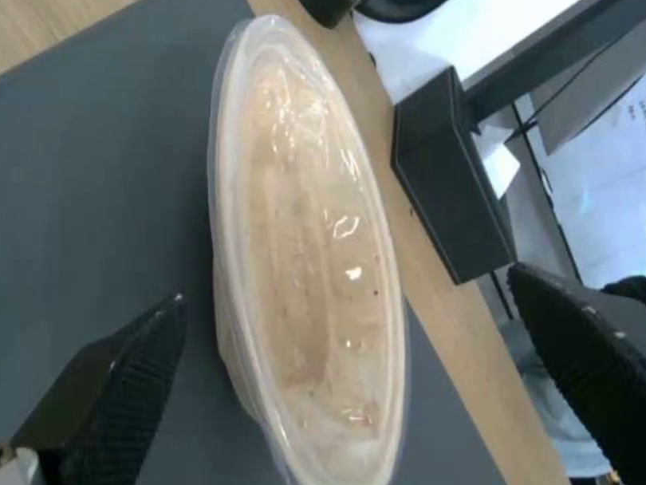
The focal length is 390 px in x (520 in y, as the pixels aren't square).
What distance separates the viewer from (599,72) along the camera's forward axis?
1.303m

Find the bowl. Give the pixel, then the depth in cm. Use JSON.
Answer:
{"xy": [305, 267], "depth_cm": 24.1}

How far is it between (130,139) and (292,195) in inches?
3.70

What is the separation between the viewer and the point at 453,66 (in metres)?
0.534

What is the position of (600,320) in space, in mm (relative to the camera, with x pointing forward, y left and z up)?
(85, -60, -13)

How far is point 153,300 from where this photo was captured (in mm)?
182

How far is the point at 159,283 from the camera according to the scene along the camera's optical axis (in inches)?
7.36

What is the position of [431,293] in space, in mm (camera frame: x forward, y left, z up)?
(494, -137, -49)

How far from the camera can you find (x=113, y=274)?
170mm

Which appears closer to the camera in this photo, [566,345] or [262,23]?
[566,345]

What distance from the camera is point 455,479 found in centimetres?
40.1

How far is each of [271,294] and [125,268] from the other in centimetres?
7.7

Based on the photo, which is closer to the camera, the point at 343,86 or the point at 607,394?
the point at 607,394

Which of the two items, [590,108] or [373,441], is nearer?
[373,441]

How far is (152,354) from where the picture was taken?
96 mm

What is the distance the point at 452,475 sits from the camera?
39.6 cm

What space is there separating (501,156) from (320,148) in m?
0.376

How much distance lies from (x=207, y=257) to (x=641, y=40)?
58.68 inches
